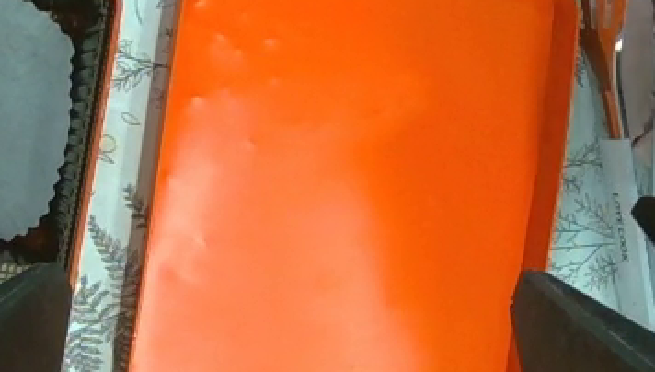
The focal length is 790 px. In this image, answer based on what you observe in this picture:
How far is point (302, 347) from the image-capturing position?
1.203 feet

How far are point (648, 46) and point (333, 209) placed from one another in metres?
0.211

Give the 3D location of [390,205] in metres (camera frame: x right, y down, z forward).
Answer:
(0.030, 0.009, 0.381)

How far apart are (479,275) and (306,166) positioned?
0.371ft

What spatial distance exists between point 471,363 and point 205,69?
20.3cm

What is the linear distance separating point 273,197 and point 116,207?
69 millimetres

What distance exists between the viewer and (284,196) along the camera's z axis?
356 mm

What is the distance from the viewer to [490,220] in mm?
407

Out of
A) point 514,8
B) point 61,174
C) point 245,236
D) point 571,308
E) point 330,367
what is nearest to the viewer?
point 571,308

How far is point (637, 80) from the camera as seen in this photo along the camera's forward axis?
44.2 cm

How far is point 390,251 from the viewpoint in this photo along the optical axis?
0.383m

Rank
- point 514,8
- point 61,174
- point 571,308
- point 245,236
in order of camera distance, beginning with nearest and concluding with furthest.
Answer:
1. point 571,308
2. point 61,174
3. point 245,236
4. point 514,8

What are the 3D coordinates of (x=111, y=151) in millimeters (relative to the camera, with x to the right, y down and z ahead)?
(-89, -14, 323)

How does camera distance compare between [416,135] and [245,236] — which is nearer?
[245,236]

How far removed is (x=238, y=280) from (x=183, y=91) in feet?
0.284

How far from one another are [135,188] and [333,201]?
3.62 inches

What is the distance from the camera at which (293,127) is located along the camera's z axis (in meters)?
0.355

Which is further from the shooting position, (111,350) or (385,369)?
(385,369)

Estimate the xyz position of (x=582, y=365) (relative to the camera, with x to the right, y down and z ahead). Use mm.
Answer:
(37, 26, 115)

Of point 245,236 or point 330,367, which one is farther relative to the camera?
point 330,367

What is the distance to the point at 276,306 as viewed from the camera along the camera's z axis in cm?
35.9

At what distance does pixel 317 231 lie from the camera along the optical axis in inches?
14.37

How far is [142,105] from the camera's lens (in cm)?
32.6
